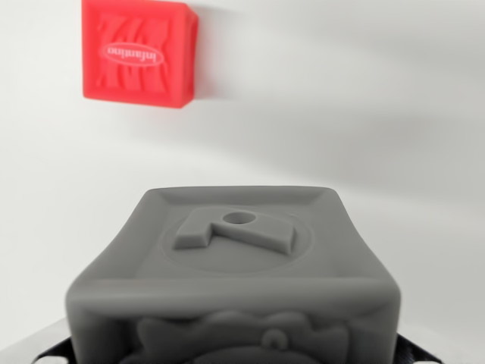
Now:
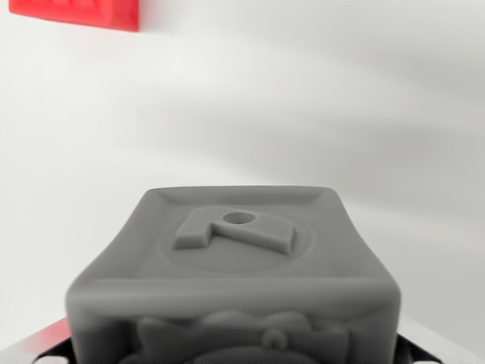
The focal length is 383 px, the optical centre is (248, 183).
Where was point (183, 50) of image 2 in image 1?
[235, 113]
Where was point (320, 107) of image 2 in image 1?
[365, 159]
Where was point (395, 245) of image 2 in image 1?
[439, 284]
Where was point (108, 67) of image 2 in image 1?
[165, 131]
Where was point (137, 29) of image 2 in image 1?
[193, 97]
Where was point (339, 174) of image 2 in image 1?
[384, 220]
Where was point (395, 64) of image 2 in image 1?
[436, 118]
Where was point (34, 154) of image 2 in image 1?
[94, 212]
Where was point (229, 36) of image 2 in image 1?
[279, 98]
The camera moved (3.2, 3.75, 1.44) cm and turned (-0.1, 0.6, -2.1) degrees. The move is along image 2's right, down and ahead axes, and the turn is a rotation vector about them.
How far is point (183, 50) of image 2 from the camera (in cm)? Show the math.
Match in image 1: (235, 113)
Lens distortion: small
Without the rotation = (235, 113) rotated by (0.1, -0.6, 2.1) degrees = (234, 112)
Shift in y = 112 - 50 = 62 px
Pixels from centre = 112 - 183 = -71 px
Depth = (focal length · move down - pixels from centre · move ahead) / shift = (383 · 3.75 - (-71) · 1.44) / 62 = (1436.25 - (-102.24)) / 62 = 1538.49 / 62 = 24.8 cm
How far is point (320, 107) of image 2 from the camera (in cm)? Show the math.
Match in image 1: (365, 159)
Lens distortion: small
Without the rotation = (365, 159) rotated by (0.1, -0.6, 2.1) degrees = (361, 163)
Shift in y = 163 - 107 = 56 px
Pixels from centre = 163 - 183 = -20 px
Depth = (focal length · move down - pixels from centre · move ahead) / shift = (383 · 3.75 - (-20) · 1.44) / 56 = (1436.25 - (-28.8)) / 56 = 1465.05 / 56 = 26.2 cm
